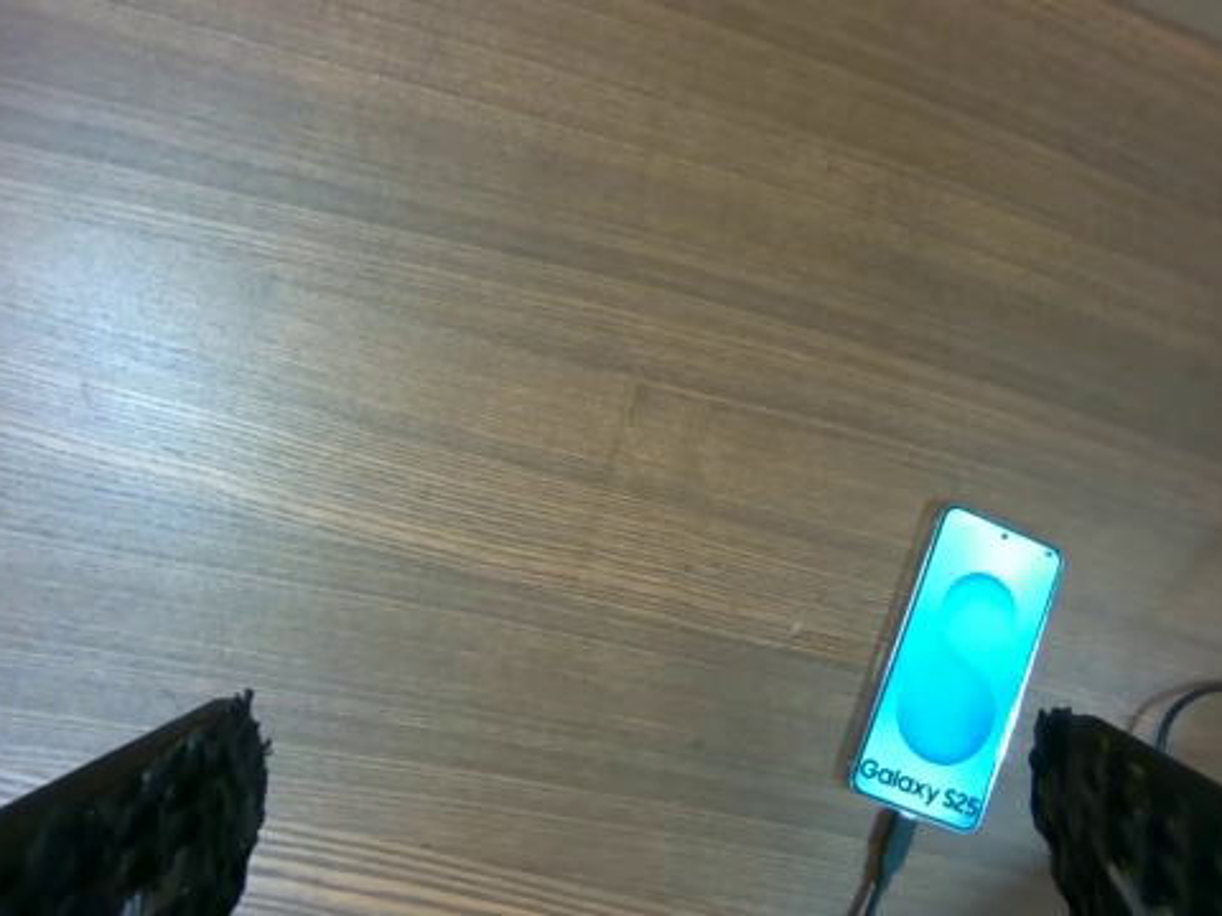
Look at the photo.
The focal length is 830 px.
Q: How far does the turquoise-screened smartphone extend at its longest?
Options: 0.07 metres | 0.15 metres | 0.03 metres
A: 0.15 metres
